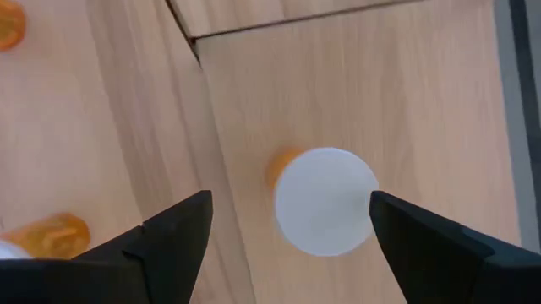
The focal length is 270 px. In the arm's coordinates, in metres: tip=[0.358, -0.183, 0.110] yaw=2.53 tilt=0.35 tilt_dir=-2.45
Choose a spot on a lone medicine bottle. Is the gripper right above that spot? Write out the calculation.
Lone medicine bottle: pixel (323, 201)
Spot straight below the gripper: (293, 199)
Offset right in the image: about 0.013 m
Offset up in the image: about -0.002 m
Image right, in the arm's axes = (cos(yaw), sin(yaw)) = (cos(2.53), sin(2.53)) = (-0.819, 0.574)
Image up, in the arm's axes = (-sin(yaw), cos(yaw)) = (-0.574, -0.819)
Move = offset right * image right + offset up * image up = 0.013 * (-0.819, 0.574) + (-0.002) * (-0.574, -0.819) = (-0.009, 0.009) m
New position = tip + move = (0.358, -0.183) + (-0.009, 0.009) = (0.349, -0.174) m
Length of the move = sqrt((-0.009)^2 + 0.009^2) = 0.013 m
Lined up (within 0.02 m)? 0.013 < 0.02, so yes
